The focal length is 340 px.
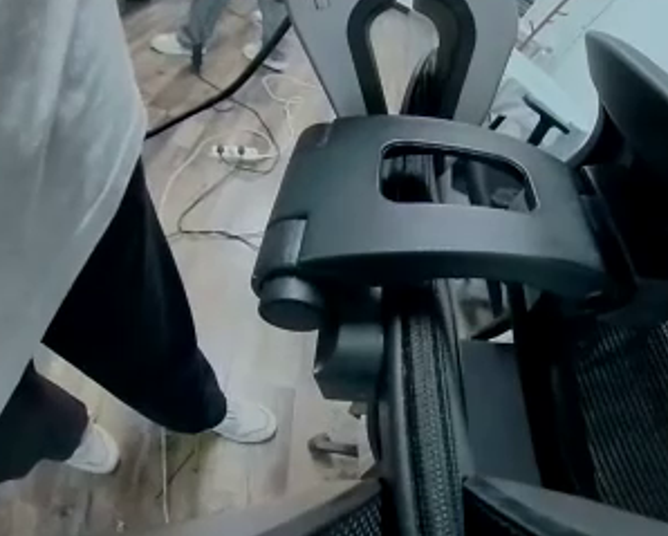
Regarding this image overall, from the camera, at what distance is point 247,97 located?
5.221 ft

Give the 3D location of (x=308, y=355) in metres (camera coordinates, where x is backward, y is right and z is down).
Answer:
(-1.003, -0.082, 0.256)

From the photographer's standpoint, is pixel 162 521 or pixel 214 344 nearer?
pixel 162 521

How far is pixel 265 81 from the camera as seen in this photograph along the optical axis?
1.712m

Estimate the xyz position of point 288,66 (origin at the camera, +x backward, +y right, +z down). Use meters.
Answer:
(-1.867, -0.298, -1.127)

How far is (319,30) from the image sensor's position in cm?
15.3

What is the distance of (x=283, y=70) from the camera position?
1823 millimetres

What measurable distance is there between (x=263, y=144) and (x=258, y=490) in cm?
125.2

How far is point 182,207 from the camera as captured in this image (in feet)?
3.819

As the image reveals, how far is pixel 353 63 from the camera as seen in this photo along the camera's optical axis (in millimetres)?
157

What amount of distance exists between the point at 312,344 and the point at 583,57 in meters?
2.268

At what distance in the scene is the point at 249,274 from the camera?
43.17 inches

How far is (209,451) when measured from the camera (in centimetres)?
78.6

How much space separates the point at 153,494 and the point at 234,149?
115.3 cm

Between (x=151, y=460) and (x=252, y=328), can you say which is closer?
(x=151, y=460)

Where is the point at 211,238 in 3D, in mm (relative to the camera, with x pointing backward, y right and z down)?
(-1131, -394, -97)

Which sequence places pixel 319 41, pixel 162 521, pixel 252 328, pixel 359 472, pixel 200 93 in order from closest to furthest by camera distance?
pixel 319 41 < pixel 162 521 < pixel 359 472 < pixel 252 328 < pixel 200 93

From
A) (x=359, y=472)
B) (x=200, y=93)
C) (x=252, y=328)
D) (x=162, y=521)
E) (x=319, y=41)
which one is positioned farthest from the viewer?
(x=200, y=93)

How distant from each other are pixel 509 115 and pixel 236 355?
4.561ft

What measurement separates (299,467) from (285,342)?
35.7 cm

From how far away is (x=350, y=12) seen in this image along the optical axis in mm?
148

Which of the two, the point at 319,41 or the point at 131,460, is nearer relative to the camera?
the point at 319,41

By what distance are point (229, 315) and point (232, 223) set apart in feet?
1.108
